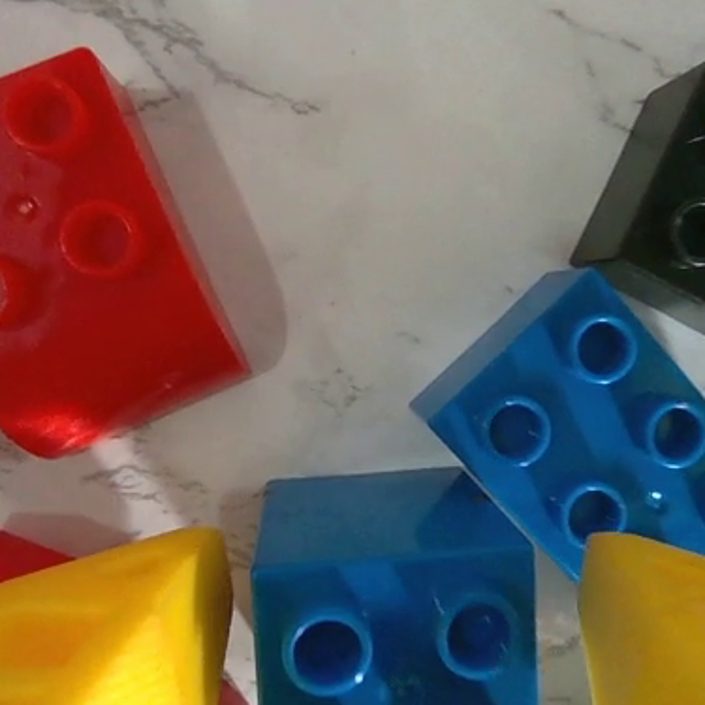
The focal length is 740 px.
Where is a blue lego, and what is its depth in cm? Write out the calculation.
Position in the image: (393, 576)
Opposite edges: (256, 637), (532, 628)
Span in pixels = √((532 - 256)² + (637 - 628)²) = 276 px
Physical span ≈ 3.1 cm
Depth = focal length × physical span / span in pixels = 740 × 3.1 / 276 = 8.3 cm
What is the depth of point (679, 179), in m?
0.102
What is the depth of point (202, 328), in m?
0.098
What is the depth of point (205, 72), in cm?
11.1
